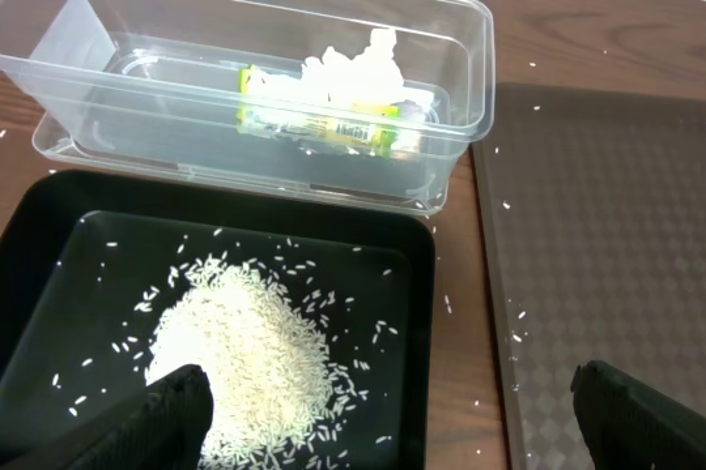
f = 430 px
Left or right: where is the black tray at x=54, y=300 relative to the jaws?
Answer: That's left.
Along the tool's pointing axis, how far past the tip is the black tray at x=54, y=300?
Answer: That'd be 16.5 centimetres.
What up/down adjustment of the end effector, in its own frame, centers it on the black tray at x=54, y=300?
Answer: The gripper should go 9.3 centimetres down.
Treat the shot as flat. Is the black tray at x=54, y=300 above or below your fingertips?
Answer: The black tray at x=54, y=300 appears above the fingertips in the shot.
